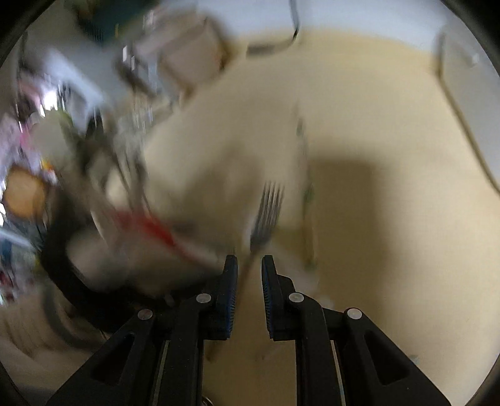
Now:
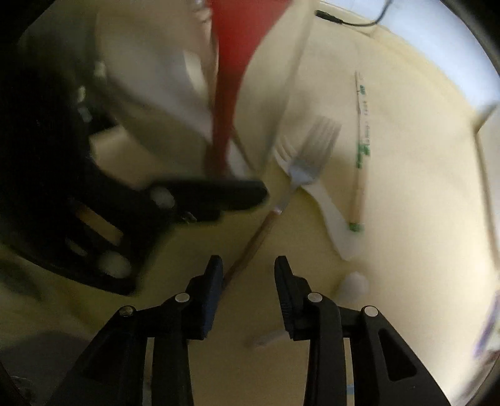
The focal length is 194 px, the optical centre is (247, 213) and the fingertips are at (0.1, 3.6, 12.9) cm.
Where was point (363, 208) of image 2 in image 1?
[315, 246]
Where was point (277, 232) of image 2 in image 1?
[251, 284]
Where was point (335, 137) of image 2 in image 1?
[281, 198]
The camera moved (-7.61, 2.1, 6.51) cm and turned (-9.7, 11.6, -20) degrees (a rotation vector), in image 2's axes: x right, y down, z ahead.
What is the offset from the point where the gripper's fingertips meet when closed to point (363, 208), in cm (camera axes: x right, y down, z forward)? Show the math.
Match in image 1: (315, 246)
Lens distortion: too large to triangulate
Estimated depth ~ 14.0 cm
Right of the camera ~ 9.6 cm
Down from the camera ~ -0.4 cm
From the fingertips = (right, down, depth) - fingertips = (9.6, -0.4, 14.0) - (0.1, 3.6, 12.9) = (9.5, -4.0, 1.1) cm
Between the fingers? no
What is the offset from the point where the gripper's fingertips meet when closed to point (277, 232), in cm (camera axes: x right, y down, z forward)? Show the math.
Match in image 1: (251, 284)
Lens distortion: small
Without the rotation = (251, 284) rotated by (9.7, -11.6, 20) degrees = (194, 241)
Disparity in x = 194 - 277 = -83 px
Pixels from centre = 194 - 247 = -53 px
Depth = (focal length * move right - pixels from centre * move ahead) / disparity = (194 * (-7.61) - (-53) * 6.51) / (-83) = (-1476.34 - (-345.03)) / (-83) = -1131.31 / (-83) = 13.6 cm
Right of the camera = (x - centre x) * depth / focal length = (277 - 247) * 13.6 / 194 = 2.1 cm
Down from the camera = (y - centre y) * depth / focal length = (232 - 213) * 13.6 / 194 = 1.3 cm
From the fingertips = (right, down, depth) - fingertips = (2.1, 1.3, 13.6) - (0.1, 3.6, 12.9) = (2.0, -2.3, 0.7) cm
Between the fingers? no
